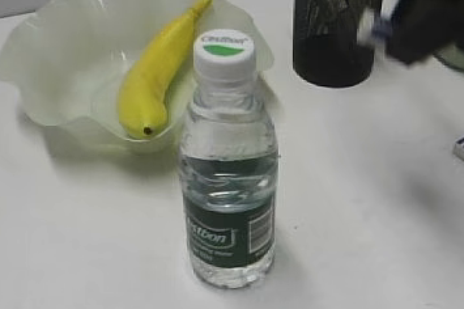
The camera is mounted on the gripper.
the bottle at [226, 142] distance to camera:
34.4 centimetres.
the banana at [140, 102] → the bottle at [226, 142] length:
15.3 centimetres.
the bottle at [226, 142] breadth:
5.5 centimetres.
